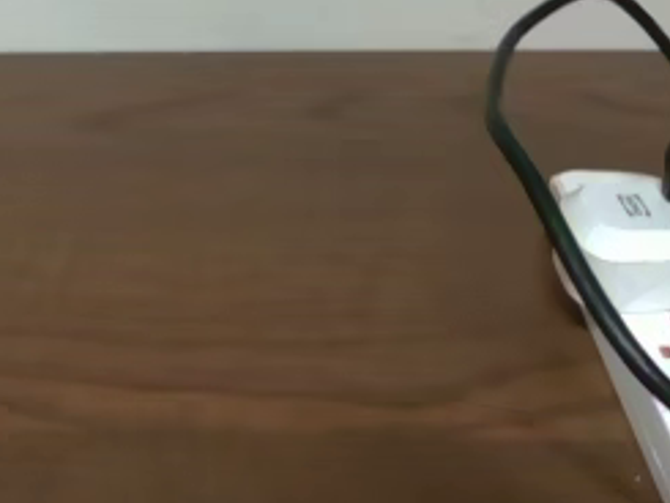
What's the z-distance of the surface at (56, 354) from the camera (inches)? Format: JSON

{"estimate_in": 14.2}

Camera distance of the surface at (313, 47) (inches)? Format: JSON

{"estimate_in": 24.3}

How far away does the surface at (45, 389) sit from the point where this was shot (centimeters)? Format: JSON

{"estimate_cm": 34.6}

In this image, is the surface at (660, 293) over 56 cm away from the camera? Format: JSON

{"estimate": false}

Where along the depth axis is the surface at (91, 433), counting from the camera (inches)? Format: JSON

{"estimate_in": 12.9}

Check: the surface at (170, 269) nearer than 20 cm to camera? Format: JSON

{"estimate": false}

